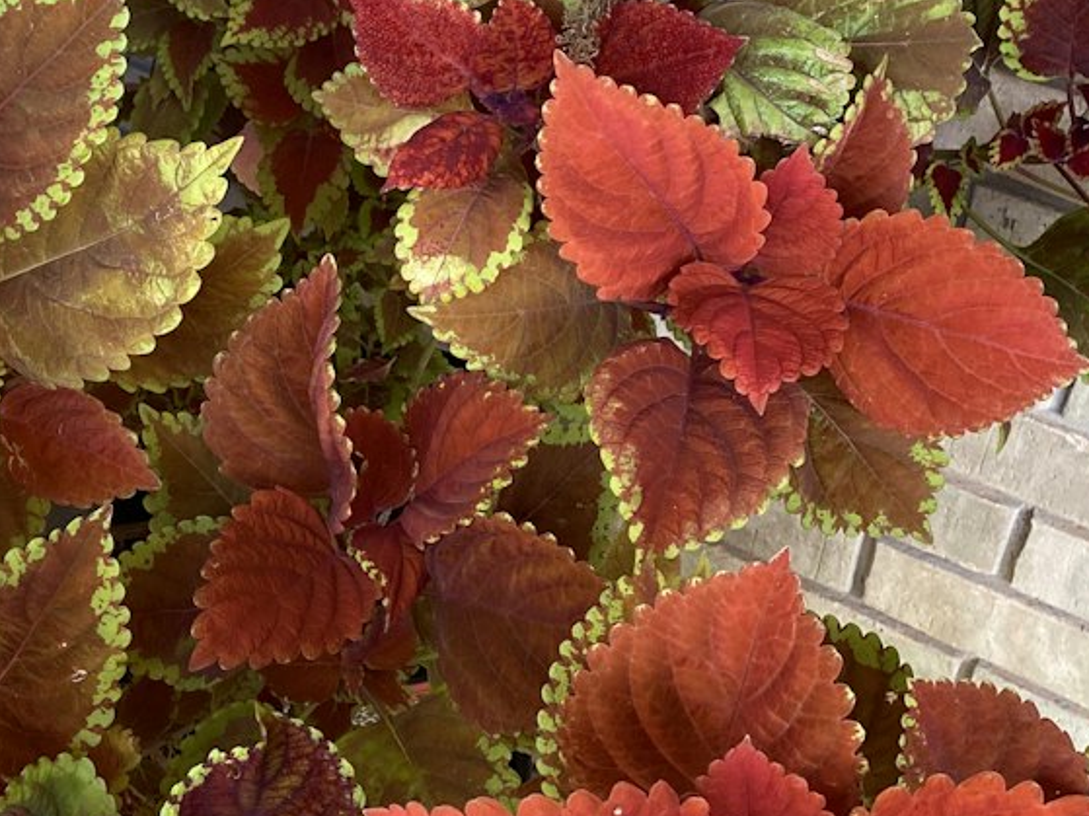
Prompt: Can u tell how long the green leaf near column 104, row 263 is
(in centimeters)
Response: 9.7

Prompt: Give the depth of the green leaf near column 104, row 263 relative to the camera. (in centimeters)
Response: 75.9

